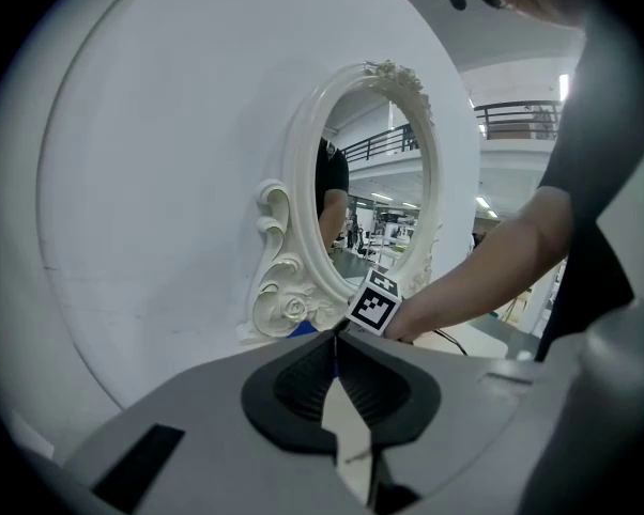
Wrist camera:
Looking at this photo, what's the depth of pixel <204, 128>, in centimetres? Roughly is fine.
Roughly 20 cm.

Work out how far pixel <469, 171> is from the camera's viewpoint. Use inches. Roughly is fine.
It's roughly 25 in from the lens.

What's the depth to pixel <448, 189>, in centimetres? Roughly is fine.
About 53 cm from the camera.

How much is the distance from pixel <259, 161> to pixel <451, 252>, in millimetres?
approx 928 mm

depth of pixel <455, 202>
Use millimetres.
594 mm.

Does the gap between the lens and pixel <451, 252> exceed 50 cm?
yep

